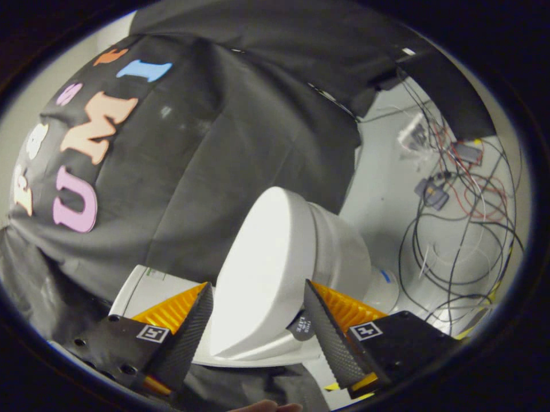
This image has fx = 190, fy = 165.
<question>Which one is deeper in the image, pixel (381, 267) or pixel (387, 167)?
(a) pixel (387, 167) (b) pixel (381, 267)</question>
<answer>a</answer>
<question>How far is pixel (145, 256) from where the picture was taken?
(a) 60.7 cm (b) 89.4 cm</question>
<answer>a</answer>
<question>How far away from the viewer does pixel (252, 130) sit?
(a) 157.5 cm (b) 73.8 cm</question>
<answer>b</answer>
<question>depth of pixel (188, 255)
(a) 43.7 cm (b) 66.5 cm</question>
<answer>b</answer>
